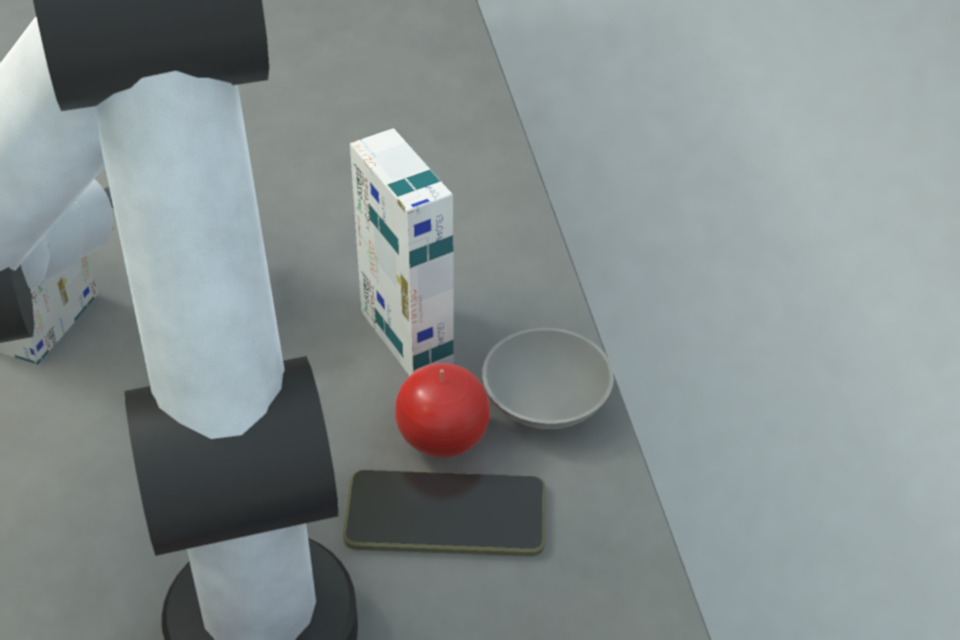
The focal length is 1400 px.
Question: Is it the case that pixel (12, 30) lies farther from the camera than the bowl at pixel (547, 377)?
Answer: Yes

Question: Kindly provide the distance between the box at pixel (404, 250) and the phone at pixel (445, 513). No need to be exact.
Answer: 0.2 meters

Question: Estimate how far from the lens the phone at pixel (445, 513) is. No need to be exact.
Answer: 1.0 meters

Question: If I drew a straight line from the bowl at pixel (547, 377) to pixel (234, 43), how long would it be? No need to be exact.
Answer: 0.5 meters

